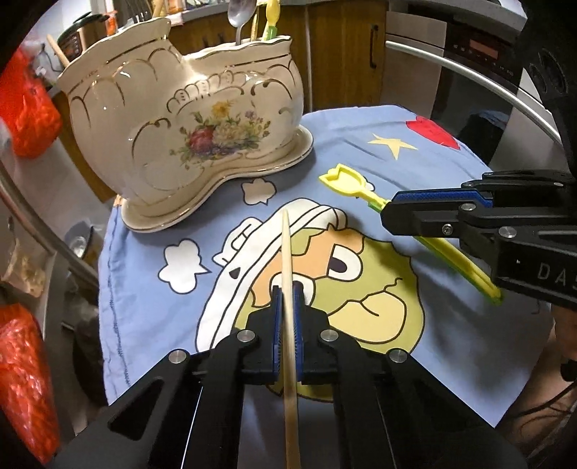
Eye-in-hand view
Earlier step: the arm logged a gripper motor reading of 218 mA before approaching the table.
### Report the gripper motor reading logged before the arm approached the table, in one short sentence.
The gripper motor reading was 218 mA.

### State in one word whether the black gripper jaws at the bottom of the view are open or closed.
Closed

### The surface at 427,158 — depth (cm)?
19.7 cm

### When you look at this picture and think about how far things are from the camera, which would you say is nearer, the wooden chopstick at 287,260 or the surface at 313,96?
the wooden chopstick at 287,260

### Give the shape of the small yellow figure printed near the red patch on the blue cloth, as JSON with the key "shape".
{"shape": "star"}

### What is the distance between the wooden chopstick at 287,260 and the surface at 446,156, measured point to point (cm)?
22.7 cm

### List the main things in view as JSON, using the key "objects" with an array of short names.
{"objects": ["floral ceramic container", "blue cloth with cartoon print", "wooden stick", "yellow-green utensil", "red plastic bags", "black grippers", "wooden cabinets"]}

